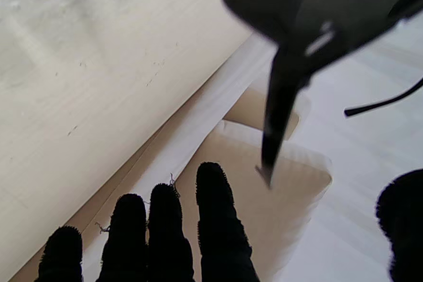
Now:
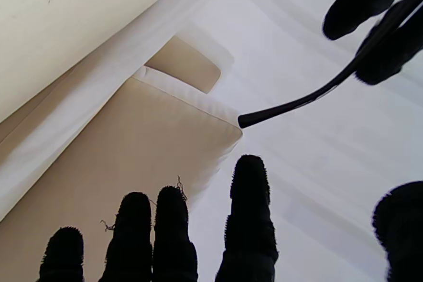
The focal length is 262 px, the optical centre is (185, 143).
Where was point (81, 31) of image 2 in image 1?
[168, 100]
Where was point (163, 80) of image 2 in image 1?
[242, 131]
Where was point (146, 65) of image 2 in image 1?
[224, 119]
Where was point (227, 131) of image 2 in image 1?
[314, 175]
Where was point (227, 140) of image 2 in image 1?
[315, 186]
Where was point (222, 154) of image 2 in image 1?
[312, 202]
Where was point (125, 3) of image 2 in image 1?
[203, 69]
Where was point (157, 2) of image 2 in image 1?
[228, 60]
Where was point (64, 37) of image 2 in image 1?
[156, 108]
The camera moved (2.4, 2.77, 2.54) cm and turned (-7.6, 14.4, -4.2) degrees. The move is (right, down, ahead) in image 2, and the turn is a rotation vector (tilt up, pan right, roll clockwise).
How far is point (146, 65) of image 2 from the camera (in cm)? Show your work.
Same point in image 1: (224, 119)
Lens distortion: small
Without the rotation = (224, 119) rotated by (7.6, -14.4, 4.2) degrees = (161, 84)
Shift in y = 84 - 65 = 19 px
Pixels from centre = 84 - 143 = -59 px
Depth = (focal length × move down - pixels from centre × move ahead) / shift = (262 × 2.77 - (-59) × 2.54) / 19 = (725.74 - (-149.86)) / 19 = 875.6 / 19 = 46.1 cm
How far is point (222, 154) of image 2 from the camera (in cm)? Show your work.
Same point in image 1: (312, 202)
Lens distortion: small
Without the rotation = (312, 202) rotated by (7.6, -14.4, 4.2) degrees = (233, 169)
Shift in y = 169 - 154 = 15 px
Pixels from centre = 169 - 143 = 26 px
Depth = (focal length × move down - pixels from centre × move ahead) / shift = (262 × 2.77 - 26 × 2.54) / 15 = (725.74 - 66.04) / 15 = 659.7 / 15 = 44.0 cm
